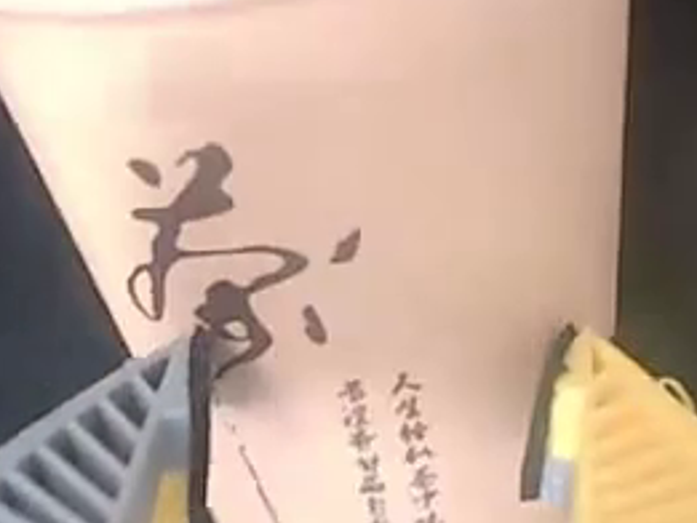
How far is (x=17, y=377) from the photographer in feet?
0.606

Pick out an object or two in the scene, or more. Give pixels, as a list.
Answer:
- paper cup (308, 52)

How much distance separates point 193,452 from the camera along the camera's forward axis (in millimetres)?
122

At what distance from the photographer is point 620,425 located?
0.387 feet

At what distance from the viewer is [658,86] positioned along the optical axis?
164mm

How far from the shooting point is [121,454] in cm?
11.4

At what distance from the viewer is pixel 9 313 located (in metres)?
0.180

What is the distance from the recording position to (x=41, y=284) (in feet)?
0.584

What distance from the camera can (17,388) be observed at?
0.609 feet

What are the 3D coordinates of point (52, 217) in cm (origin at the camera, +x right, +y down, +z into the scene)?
(-4.3, -0.6, 17.3)

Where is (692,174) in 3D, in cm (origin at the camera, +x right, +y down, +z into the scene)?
(4.8, -1.2, 17.0)
